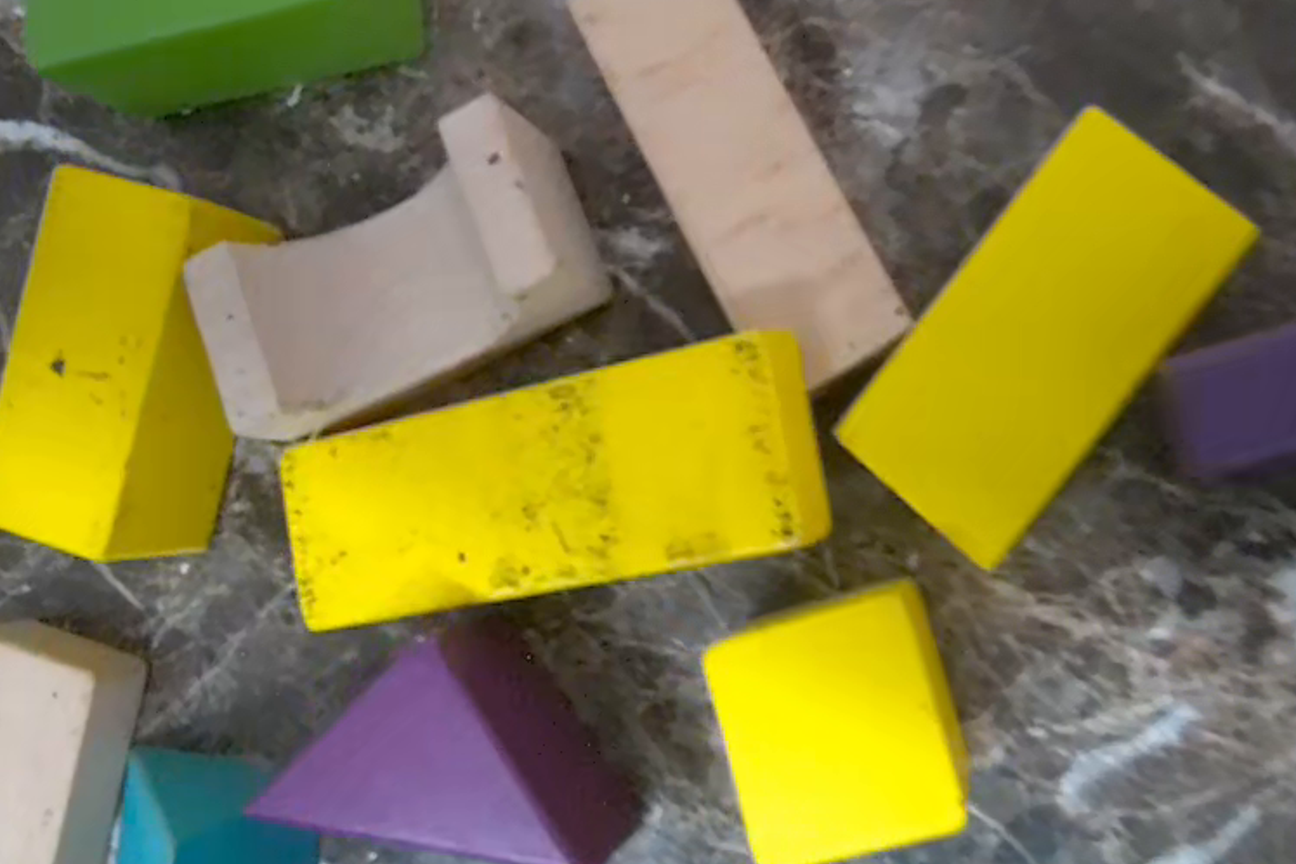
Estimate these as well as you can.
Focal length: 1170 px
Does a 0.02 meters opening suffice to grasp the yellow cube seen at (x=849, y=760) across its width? no
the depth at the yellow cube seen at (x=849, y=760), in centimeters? around 16 centimeters
